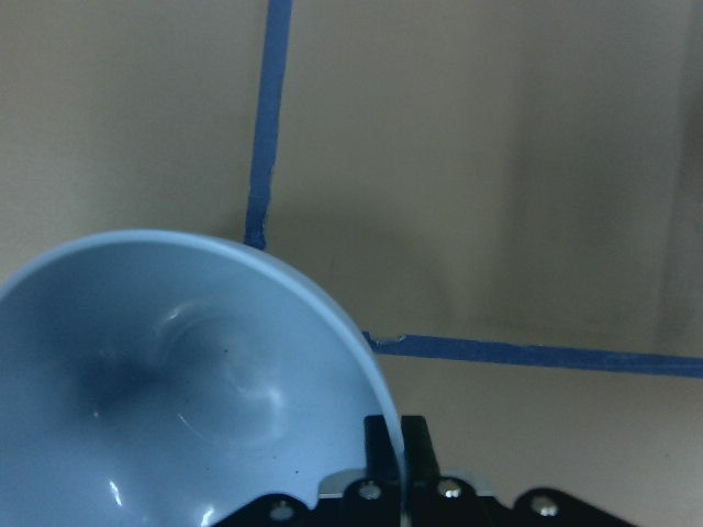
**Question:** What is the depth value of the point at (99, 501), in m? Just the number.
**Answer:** 0.174

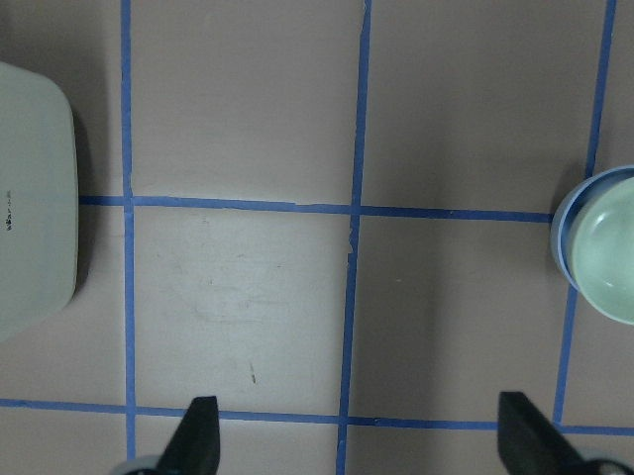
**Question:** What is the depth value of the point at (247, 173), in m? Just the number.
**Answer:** 0.474

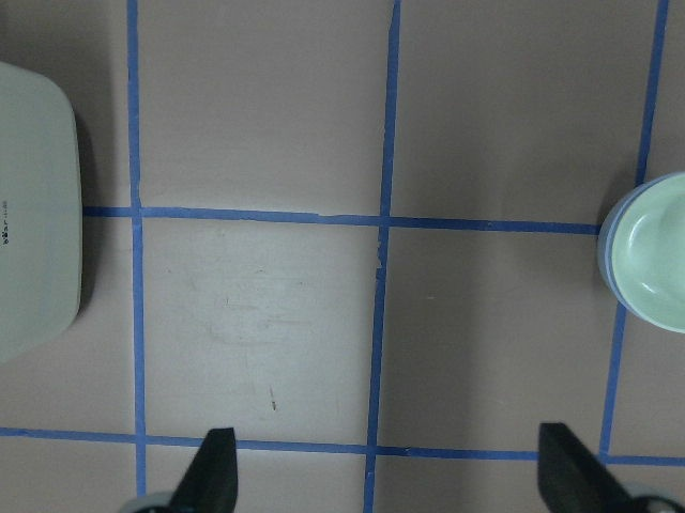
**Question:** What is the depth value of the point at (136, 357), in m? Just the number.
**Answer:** 0.496

